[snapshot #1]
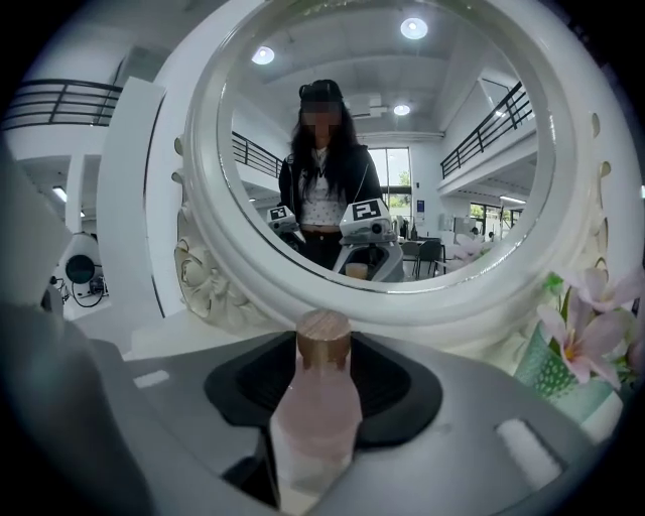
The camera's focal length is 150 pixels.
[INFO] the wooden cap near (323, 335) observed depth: 8.6 cm
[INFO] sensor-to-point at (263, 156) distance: 367.2 cm
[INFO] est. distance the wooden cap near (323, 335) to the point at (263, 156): 488.9 cm
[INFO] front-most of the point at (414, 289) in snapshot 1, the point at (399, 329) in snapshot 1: The point at (399, 329) in snapshot 1
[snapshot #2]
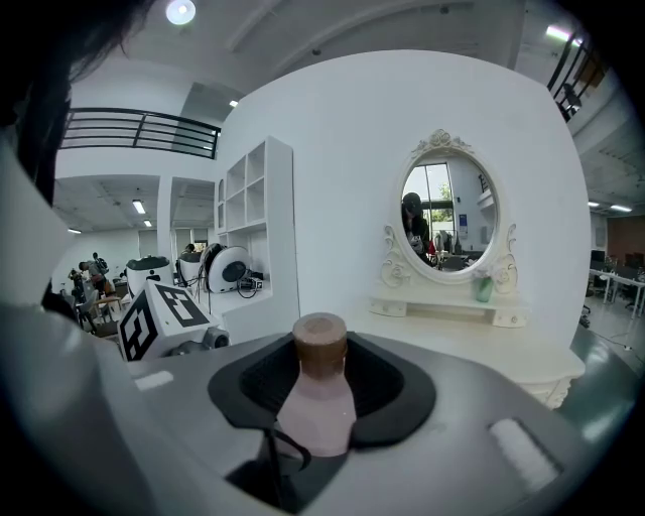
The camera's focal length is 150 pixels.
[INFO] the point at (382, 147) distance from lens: 67.2 cm
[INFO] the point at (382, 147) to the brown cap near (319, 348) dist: 92.0 cm
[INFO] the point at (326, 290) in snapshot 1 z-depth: 12.5 cm
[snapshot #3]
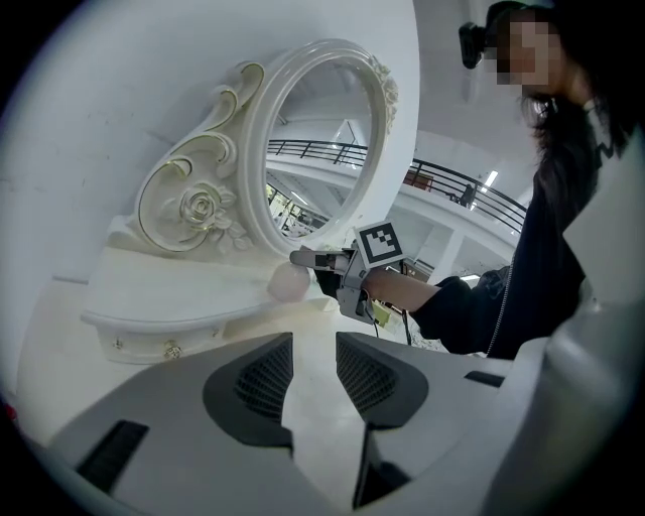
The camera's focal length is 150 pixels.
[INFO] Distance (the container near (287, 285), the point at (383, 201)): 79.8 cm
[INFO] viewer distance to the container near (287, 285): 27.0 cm
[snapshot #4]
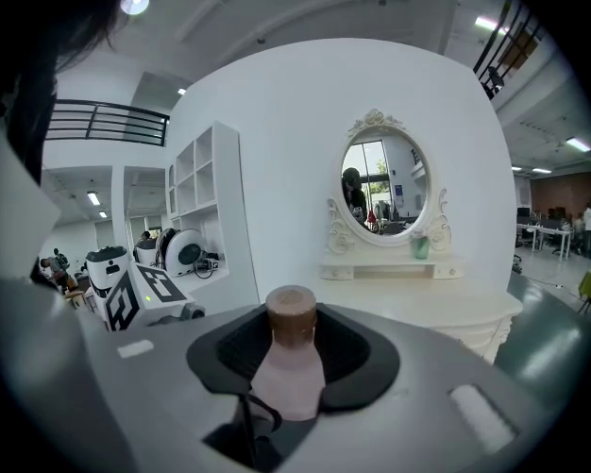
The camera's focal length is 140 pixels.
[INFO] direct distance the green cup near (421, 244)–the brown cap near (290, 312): 71.3 cm
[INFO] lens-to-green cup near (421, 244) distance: 51.9 cm
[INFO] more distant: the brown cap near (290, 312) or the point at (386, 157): The point at (386, 157)
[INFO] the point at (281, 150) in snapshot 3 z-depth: 456.1 cm
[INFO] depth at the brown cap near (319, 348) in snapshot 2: 8.5 cm
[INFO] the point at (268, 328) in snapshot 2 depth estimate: 95.8 cm
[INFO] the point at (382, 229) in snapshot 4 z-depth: 67.6 cm
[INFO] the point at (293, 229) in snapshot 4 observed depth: 91.8 cm
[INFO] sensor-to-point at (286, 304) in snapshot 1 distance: 12.1 cm
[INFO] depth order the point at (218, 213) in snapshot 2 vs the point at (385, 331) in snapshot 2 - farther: The point at (218, 213) in snapshot 2
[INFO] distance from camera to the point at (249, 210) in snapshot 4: 106.6 cm
